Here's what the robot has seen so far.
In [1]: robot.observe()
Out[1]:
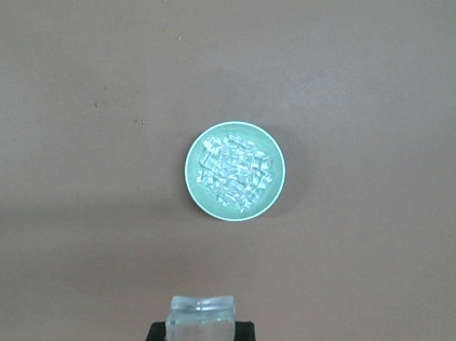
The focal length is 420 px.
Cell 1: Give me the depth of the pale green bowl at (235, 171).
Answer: The depth is 58.9 centimeters.
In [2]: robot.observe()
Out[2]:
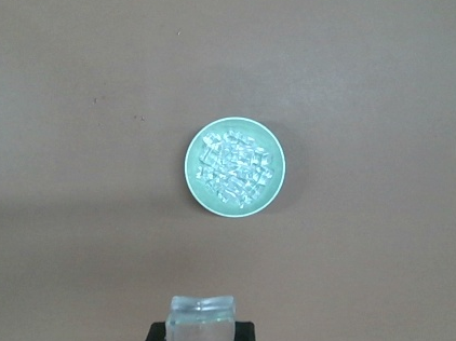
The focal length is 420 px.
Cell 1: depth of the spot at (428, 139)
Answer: Somewhere near 61.0 centimeters.
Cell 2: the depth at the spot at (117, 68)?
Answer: The camera is 59.9 centimeters from the spot at (117, 68).
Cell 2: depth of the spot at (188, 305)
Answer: About 15.5 centimeters from the camera.
